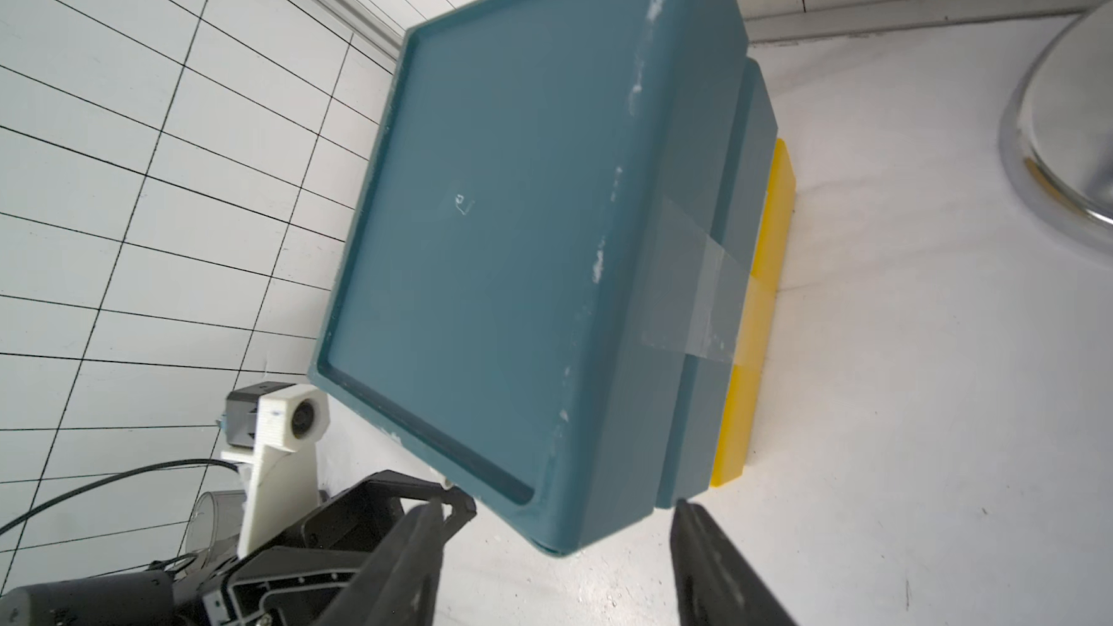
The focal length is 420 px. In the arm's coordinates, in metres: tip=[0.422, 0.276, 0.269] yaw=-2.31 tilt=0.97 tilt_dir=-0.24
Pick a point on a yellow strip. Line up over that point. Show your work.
Yellow strip: at (780, 192)
Spot straight below the gripper: (770, 477)
Offset right in the image ≈ 0.040 m
Offset up in the image ≈ 0.170 m
Image right, in the arm's axes = (cos(yaw), sin(yaw)) = (cos(-2.31), sin(-2.31)) = (-0.674, -0.739)
Image up, in the arm's axes = (-sin(yaw), cos(yaw)) = (0.739, -0.674)
Move = offset right · image right + offset up · image up = 0.040 · (-0.674, -0.739) + 0.170 · (0.739, -0.674) = (0.099, -0.144) m
Target = tip + move = (0.422, 0.276) + (0.099, -0.144) = (0.521, 0.132) m
Distance to move = √(0.099² + (-0.144)²) = 0.175 m
Lined up to begin with (within 0.02 m)? 0.175 ≥ 0.02, so no
